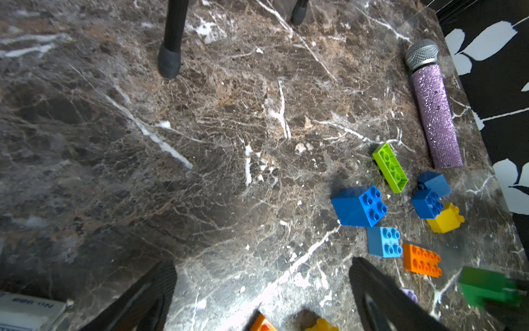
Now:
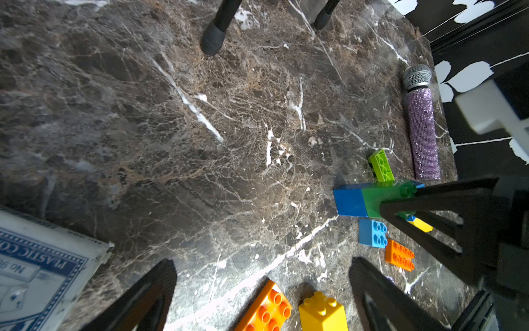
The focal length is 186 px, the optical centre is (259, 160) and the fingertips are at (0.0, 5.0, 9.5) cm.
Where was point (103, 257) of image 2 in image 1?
[52, 322]
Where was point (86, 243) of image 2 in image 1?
[30, 311]
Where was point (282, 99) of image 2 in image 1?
[259, 109]
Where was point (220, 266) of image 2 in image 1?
[199, 307]
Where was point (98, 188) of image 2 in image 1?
[51, 243]
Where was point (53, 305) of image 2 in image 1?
out of view
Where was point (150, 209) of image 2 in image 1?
[112, 256]
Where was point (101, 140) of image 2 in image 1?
[52, 191]
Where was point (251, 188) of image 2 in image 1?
[229, 213]
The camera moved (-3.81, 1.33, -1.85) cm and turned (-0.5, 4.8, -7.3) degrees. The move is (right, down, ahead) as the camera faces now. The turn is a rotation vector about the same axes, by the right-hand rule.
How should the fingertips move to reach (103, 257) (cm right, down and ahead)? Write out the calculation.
In image 1: (52, 322)
Lens distortion: small
Without the rotation = (52, 322) rotated by (0.5, -4.8, 7.3) degrees = (-7, 306)
Disparity in x = -7 − 103 = -110 px
Pixels from centre = -7 − 259 = -266 px
Depth = (focal length × move right − pixels from centre × move ahead) ÷ disparity = (186 × (-3.81) − (-266) × (-1.85)) ÷ (-110) = (-708.66 − 492.1) ÷ (-110) = -1200.76 ÷ (-110) = 10.9 cm
Right of the camera ≈ -9.2 cm
Down from the camera ≈ 5.3 cm
From the fingertips = (right, down, depth) − fingertips = (-9.2, 5.3, 10.9) − (0.0, 5.0, 9.5) = (-9.2, 0.3, 1.4) cm
Is that point where the fingertips would close? no
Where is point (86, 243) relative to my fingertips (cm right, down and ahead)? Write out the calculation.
In image 1: (30, 311)
Lens distortion: small
Without the rotation = (30, 311) rotated by (0.5, -4.8, 7.3) degrees = (-32, 292)
Disparity in x = -32 − 86 = -118 px
Pixels from centre = -32 − 259 = -291 px
Depth = (focal length × move right − pixels from centre × move ahead) ÷ disparity = (186 × (-3.81) − (-291) × (-1.85)) ÷ (-118) = (-708.66 − 538.35) ÷ (-118) = -1247.01 ÷ (-118) = 10.6 cm
Right of the camera ≈ -9.9 cm
Down from the camera ≈ 4.5 cm
From the fingertips = (right, down, depth) − fingertips = (-9.9, 4.5, 10.6) − (0.0, 5.0, 9.5) = (-9.9, -0.5, 1.1) cm
Is that point where the fingertips would close? no
